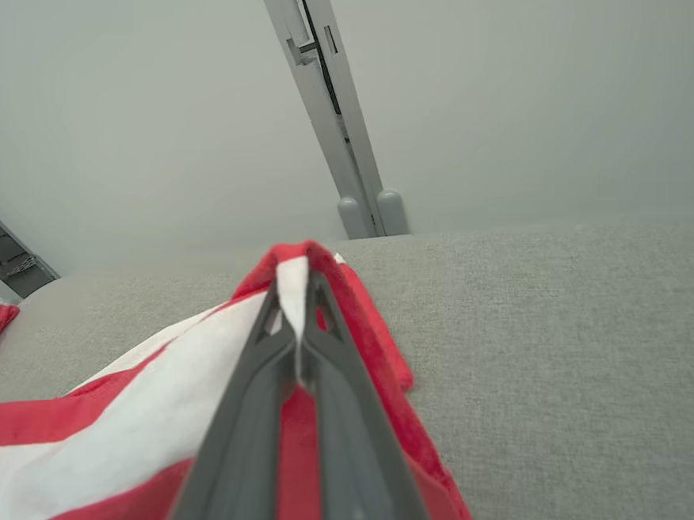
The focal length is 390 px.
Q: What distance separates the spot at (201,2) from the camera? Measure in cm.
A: Estimated at 49.8 centimetres.
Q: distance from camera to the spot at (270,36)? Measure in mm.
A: Estimated at 517 millimetres.
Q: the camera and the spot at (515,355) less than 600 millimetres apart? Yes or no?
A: Yes.
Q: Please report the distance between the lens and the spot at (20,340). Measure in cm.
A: Estimated at 42.8 centimetres.
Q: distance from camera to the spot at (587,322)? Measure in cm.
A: 25.4 centimetres or so.
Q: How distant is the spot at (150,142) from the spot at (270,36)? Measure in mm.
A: They're about 310 millimetres apart.
